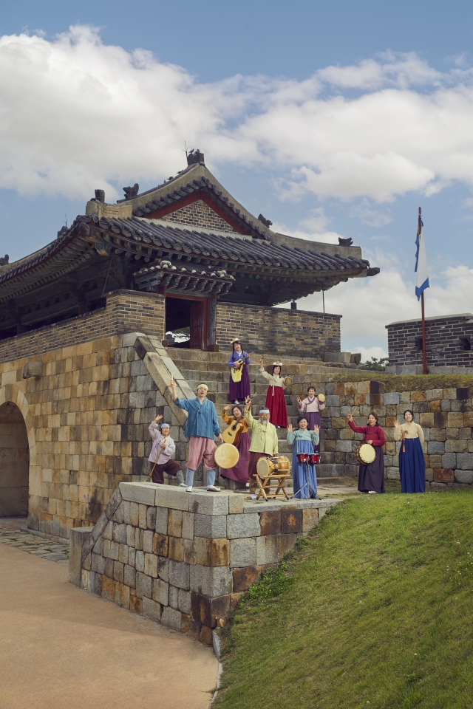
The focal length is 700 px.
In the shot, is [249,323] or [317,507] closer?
[317,507]

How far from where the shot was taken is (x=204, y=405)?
30.3 feet

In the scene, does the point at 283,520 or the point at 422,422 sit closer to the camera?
the point at 283,520

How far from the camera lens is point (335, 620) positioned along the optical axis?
6555 millimetres

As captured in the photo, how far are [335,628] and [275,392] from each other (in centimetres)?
549

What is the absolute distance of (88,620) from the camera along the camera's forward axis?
8.65m

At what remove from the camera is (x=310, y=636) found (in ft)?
21.3

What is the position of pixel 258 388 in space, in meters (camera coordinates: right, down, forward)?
(0.42, 0.64, 13.41)

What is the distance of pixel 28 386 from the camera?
17219mm

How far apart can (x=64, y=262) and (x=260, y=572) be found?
9794 millimetres

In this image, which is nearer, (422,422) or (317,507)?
(317,507)

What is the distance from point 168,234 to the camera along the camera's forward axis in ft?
53.0

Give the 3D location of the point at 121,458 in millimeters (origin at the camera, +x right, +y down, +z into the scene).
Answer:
(-2082, 1881, 12672)

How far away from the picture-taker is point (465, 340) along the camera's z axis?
15.4m

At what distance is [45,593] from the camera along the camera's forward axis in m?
10.1

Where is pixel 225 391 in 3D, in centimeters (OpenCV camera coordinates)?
(-21, 69, 1285)

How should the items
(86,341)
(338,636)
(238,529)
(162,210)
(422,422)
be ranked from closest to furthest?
(338,636) → (238,529) → (422,422) → (86,341) → (162,210)

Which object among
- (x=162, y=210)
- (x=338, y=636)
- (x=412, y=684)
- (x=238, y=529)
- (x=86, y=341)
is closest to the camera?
(x=412, y=684)

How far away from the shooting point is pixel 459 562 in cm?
614

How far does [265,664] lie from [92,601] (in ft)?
12.7

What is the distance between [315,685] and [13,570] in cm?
785

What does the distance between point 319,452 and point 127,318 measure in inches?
177

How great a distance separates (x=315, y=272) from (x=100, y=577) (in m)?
9.74
